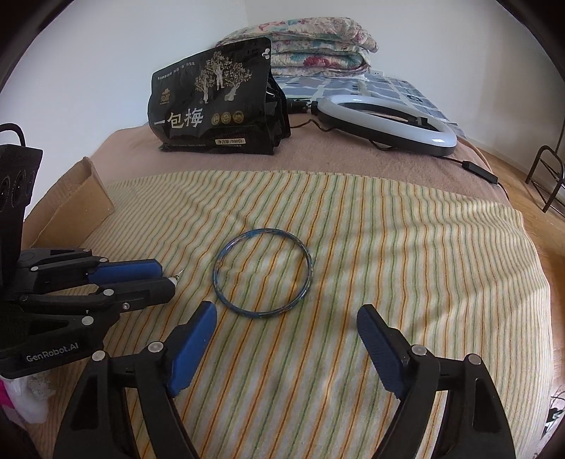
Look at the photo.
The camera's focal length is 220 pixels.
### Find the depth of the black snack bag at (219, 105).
23.1 cm

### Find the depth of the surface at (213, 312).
10.8 cm

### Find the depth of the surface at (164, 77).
23.0 cm

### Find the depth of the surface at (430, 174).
21.1 cm

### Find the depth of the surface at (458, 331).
10.3 cm

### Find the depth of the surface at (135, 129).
46.2 cm

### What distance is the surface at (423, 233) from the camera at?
15.1 cm

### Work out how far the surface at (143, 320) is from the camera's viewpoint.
13.0 cm

